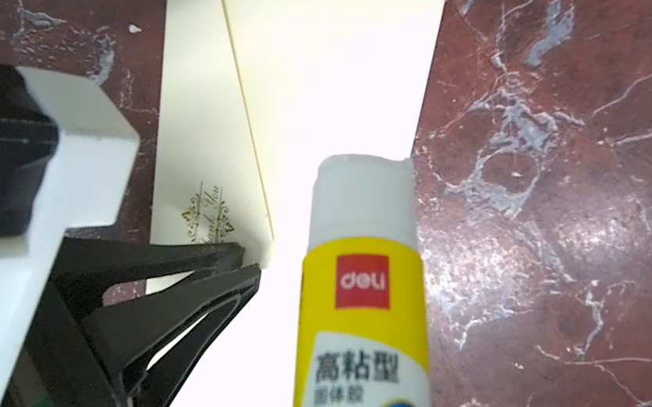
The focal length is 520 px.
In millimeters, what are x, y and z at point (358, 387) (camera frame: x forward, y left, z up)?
(88, -6, -28)

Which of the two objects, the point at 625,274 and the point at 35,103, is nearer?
the point at 35,103

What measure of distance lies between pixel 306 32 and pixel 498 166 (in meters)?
0.092

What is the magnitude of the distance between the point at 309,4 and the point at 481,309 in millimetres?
141

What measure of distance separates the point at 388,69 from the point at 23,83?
4.98 inches

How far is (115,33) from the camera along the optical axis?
0.230 m

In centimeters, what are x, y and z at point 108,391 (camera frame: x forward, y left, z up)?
(16.2, 6.3, -5.1)

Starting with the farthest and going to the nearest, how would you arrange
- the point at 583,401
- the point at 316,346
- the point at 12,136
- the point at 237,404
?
the point at 237,404 > the point at 583,401 > the point at 12,136 > the point at 316,346

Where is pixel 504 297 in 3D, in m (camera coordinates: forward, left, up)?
(0.225, -0.077, -0.037)

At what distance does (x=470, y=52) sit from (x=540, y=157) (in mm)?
48

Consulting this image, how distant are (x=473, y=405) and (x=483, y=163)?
4.28 inches

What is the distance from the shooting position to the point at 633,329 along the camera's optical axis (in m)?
0.216

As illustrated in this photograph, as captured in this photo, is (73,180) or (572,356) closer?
(73,180)

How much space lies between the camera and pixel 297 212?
23.4 centimetres

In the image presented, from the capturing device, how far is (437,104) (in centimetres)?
20.6

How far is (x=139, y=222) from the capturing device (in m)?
0.257

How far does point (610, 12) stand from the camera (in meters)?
0.180

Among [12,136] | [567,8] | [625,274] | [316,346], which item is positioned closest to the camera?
[316,346]

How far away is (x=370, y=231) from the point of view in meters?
0.104

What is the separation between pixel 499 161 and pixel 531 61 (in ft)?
0.125

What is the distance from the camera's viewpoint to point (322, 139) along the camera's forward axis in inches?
8.71

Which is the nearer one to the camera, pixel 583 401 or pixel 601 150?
pixel 601 150

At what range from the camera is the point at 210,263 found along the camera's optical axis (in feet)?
0.754
